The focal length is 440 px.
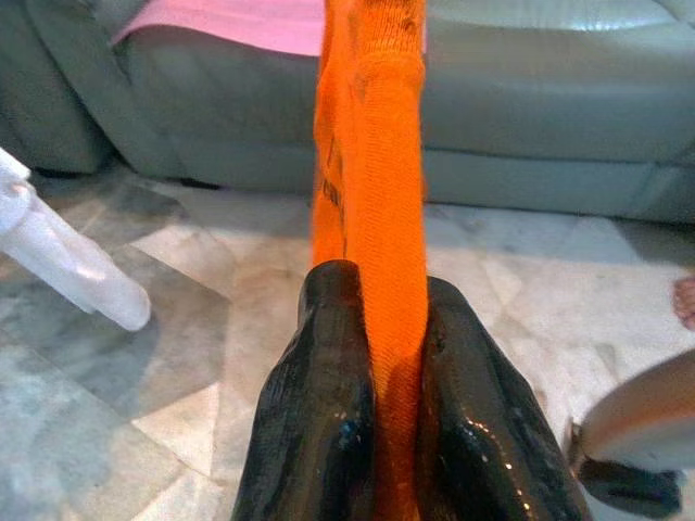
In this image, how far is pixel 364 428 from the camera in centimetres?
5.7

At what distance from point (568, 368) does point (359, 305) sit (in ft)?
3.01

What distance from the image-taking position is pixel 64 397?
0.82 metres

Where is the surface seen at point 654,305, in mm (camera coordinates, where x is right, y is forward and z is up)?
(664, 949, -100)

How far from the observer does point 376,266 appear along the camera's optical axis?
0.234 feet

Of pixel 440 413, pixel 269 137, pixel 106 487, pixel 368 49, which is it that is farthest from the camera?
pixel 269 137

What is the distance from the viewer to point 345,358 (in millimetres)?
62

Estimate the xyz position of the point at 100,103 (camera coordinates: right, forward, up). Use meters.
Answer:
(-0.554, 0.960, 0.346)

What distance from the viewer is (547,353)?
2.881 ft

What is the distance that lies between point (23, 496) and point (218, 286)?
48.4 cm

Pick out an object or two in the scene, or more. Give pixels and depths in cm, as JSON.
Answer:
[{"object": "cloth", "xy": [369, 163], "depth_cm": 7.8}]

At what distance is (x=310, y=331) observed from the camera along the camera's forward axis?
0.07 metres

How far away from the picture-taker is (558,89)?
0.81 metres

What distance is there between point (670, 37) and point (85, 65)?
1.16 meters

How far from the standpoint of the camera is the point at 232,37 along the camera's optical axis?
2.612 ft

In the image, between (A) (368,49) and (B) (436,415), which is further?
(A) (368,49)

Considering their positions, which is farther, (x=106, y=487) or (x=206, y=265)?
(x=206, y=265)

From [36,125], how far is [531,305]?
1212mm
